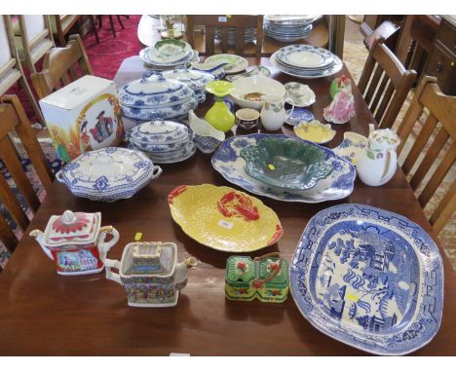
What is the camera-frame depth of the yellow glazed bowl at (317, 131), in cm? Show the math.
Edges: (294, 126), (333, 137)
Actual size across the view ≈ 13.1 cm
Size in pixels = sqrt((333 - 294)^2 + (137 - 126)^2) = 41 px
Focal length ≈ 400 px
Depth = focal length * actual size / size in pixels = 400 * 13.1 / 41 = 127.8 cm
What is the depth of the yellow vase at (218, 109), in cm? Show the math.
Edges: (219, 80), (219, 130)
Actual size across the view ≈ 15.8 cm
Size in pixels = 130 - 80 = 50 px
Depth = focal length * actual size / size in pixels = 400 * 15.8 / 50 = 126.4 cm
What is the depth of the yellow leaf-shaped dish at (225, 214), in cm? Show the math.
Edges: (167, 197), (282, 235)
Actual size across the view ≈ 29.5 cm
Size in pixels = sqrt((282 - 167)^2 + (235 - 197)^2) = 121 px
Depth = focal length * actual size / size in pixels = 400 * 29.5 / 121 = 97.5 cm
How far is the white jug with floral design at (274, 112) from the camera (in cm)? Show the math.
Edges: (275, 94), (275, 131)
Actual size across the view ≈ 11.8 cm
Size in pixels = 131 - 94 = 37 px
Depth = focal length * actual size / size in pixels = 400 * 11.8 / 37 = 127.6 cm
